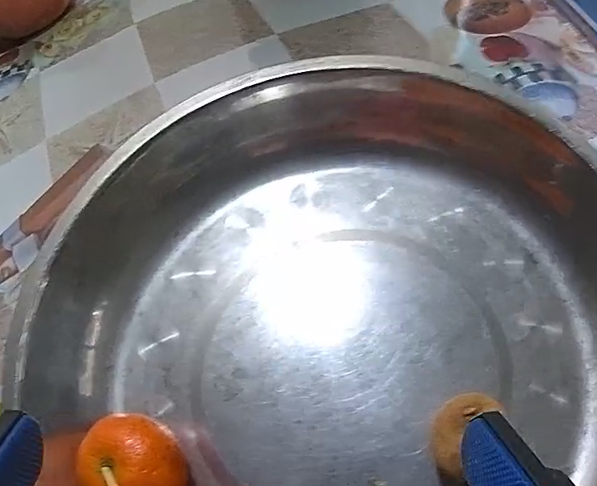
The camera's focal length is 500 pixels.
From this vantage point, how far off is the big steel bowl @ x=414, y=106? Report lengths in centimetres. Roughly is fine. 19cm.
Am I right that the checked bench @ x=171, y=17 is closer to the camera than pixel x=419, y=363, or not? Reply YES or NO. NO.
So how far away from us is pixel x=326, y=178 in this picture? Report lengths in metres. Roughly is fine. 0.20m.
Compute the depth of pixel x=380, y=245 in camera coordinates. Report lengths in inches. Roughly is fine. 7in.
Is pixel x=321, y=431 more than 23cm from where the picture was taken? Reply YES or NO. NO.
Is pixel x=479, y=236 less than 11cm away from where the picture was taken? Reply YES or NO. NO.
